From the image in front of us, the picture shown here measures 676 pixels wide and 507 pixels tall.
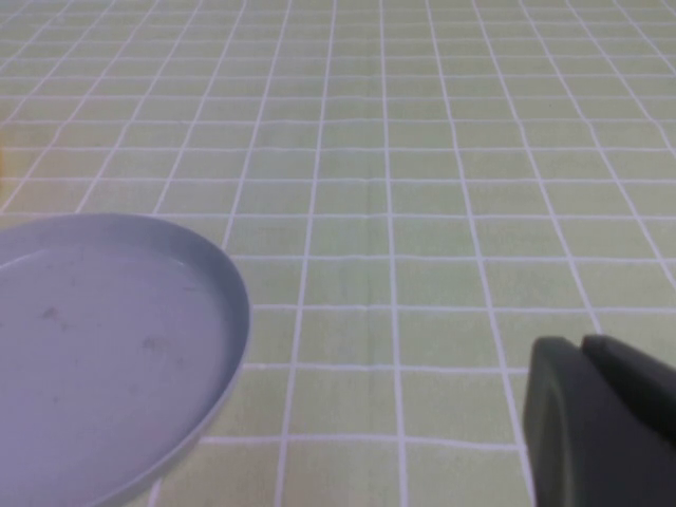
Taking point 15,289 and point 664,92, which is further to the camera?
point 664,92

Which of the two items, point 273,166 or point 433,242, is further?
point 273,166

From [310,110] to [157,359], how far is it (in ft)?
0.92

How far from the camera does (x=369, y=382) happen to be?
294 millimetres

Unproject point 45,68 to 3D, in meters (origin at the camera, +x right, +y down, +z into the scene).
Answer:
(-0.264, -0.182, 0.590)

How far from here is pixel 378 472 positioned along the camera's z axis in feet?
0.84

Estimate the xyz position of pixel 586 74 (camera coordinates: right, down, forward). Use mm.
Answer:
(218, -168, 563)

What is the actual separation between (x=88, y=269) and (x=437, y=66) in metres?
0.37

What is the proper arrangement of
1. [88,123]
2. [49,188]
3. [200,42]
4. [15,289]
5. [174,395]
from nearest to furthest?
[174,395]
[15,289]
[49,188]
[88,123]
[200,42]

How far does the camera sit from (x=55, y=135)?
1.599 feet

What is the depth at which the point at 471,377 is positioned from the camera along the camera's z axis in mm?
296

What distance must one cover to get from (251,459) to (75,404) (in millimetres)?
86

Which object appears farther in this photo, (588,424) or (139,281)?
(139,281)

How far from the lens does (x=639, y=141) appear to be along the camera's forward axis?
46.8cm

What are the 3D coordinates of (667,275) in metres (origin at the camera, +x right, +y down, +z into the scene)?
(0.179, 0.004, 0.350)

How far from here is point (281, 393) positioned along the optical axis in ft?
0.95

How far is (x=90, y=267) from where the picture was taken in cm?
35.7

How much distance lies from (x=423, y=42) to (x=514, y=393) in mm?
443

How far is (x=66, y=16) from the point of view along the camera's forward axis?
27.59 inches

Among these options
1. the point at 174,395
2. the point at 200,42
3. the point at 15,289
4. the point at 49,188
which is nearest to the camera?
the point at 174,395

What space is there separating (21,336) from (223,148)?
0.684ft

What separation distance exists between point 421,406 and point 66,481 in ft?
0.49

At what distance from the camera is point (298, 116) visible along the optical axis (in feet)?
1.67
